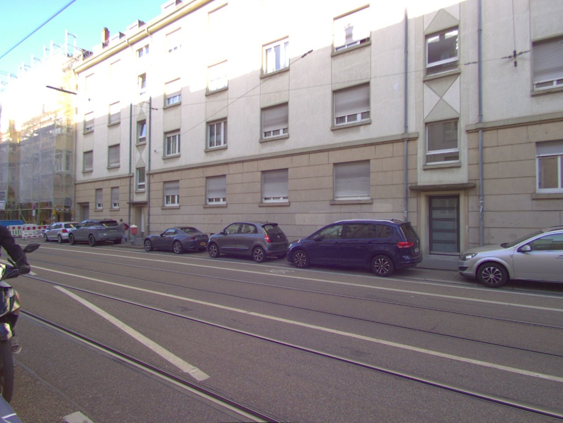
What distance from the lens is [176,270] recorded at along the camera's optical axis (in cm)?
1031

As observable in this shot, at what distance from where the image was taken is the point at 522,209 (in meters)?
12.0

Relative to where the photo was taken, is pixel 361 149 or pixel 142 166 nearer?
pixel 361 149

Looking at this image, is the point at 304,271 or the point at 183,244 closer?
the point at 304,271

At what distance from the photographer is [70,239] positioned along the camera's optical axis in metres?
22.2

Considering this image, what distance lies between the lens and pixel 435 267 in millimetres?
11718

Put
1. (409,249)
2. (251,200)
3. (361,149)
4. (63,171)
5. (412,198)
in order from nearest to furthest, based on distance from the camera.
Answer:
(409,249) → (412,198) → (361,149) → (251,200) → (63,171)

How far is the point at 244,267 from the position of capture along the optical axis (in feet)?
39.3

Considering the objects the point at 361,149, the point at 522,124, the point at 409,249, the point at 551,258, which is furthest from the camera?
the point at 361,149

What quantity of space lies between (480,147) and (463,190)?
5.07 feet

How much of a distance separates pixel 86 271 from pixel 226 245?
5597mm

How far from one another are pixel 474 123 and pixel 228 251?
1015 cm

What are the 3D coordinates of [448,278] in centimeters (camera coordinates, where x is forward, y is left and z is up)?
(1018, -466, -181)

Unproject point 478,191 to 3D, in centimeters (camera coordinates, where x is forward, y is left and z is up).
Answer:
(1268, -683, 67)

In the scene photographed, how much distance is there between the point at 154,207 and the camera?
23.4m

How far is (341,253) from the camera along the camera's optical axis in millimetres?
11098

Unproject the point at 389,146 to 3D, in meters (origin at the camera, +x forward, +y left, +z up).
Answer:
(14.44, -4.34, 2.55)

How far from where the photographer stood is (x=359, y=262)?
10896 mm

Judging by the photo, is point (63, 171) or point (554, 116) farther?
point (63, 171)

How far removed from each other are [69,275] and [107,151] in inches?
818

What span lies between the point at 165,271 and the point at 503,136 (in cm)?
1185

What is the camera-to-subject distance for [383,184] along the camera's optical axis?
47.7 ft

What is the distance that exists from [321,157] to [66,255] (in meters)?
12.4
